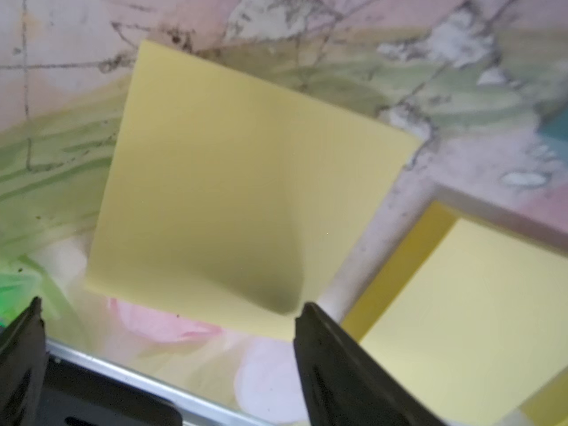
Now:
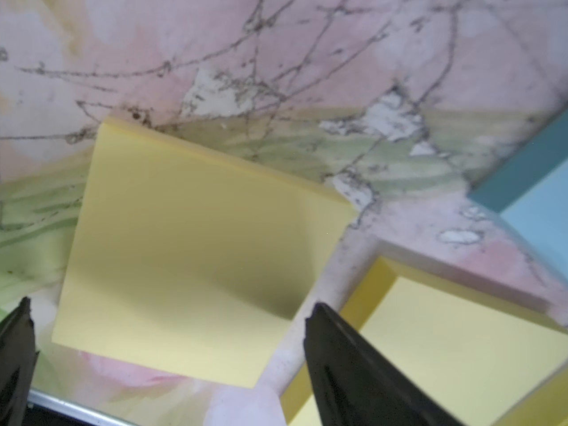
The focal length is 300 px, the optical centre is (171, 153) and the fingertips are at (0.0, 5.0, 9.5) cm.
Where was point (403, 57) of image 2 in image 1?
out of view
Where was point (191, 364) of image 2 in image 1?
[227, 314]
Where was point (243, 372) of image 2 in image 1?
[280, 326]
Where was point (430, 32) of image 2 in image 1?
out of view
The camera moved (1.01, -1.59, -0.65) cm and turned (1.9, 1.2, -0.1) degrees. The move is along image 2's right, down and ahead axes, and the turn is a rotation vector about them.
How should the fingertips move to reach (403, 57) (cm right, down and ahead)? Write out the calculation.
In image 1: out of view, so can't triangulate
Depth by eye ≈ 8.4 cm
Right of the camera ≈ 6.6 cm
Down from the camera ≈ -2.5 cm
From the fingertips = (right, down, depth) - fingertips = (6.6, -2.5, 8.4) - (0.0, 5.0, 9.5) = (6.6, -7.5, -1.1) cm
Between the fingers? no
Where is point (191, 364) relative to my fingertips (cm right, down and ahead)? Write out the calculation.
In image 1: (227, 314)
Lens distortion: small, but non-square pixels can throw off triangulation
Depth by eye ≈ 10.9 cm
Right of the camera ≈ 0.7 cm
Down from the camera ≈ 7.2 cm
From the fingertips = (right, down, depth) - fingertips = (0.7, 7.2, 10.9) - (0.0, 5.0, 9.5) = (0.7, 2.2, 1.4) cm
Between the fingers? no
